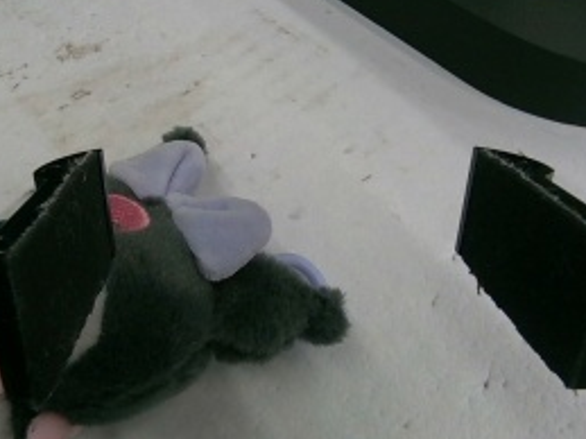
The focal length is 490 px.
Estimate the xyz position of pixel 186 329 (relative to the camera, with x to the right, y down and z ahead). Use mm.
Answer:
(-25, 25, 112)

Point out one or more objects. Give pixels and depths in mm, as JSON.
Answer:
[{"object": "dark grey plush toy", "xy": [186, 297], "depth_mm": 113}]

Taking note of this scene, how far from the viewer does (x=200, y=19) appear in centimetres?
23.9

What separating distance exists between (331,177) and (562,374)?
0.117 metres

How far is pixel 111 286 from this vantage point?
106 millimetres

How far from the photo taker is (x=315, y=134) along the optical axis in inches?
7.91

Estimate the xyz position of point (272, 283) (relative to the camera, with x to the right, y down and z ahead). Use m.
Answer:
(-0.006, 0.017, 0.128)

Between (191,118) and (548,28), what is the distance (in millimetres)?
181

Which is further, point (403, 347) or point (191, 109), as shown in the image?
point (191, 109)

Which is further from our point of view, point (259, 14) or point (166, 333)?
point (259, 14)

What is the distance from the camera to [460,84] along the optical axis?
0.223 meters

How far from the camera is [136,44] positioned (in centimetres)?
22.5

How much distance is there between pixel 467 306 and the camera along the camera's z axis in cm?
16.5

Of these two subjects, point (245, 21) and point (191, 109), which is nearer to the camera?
point (191, 109)

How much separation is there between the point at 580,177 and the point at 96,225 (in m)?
0.183

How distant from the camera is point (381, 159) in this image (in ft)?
0.644

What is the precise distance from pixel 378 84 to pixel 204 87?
0.252 ft

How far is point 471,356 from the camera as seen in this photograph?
15.6 centimetres
